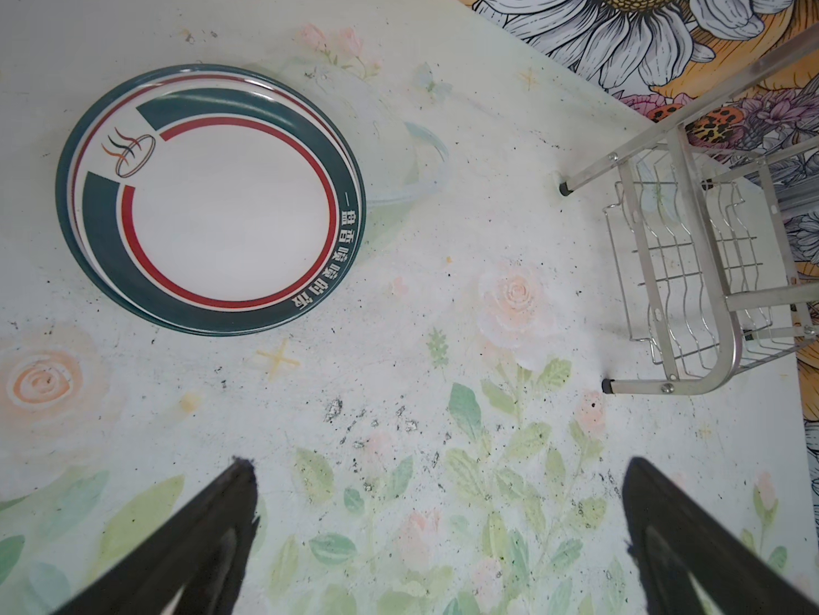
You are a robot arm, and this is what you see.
- Within the camera frame, is the teal-and-red-rimmed plate near (209, 183) situated up or down from the dish rack near (730, 313)?
- up
- I need the teal-and-red-rimmed plate near (209, 183) at the dish rack near (730, 313). Do I move it left or right in the picture?
- right
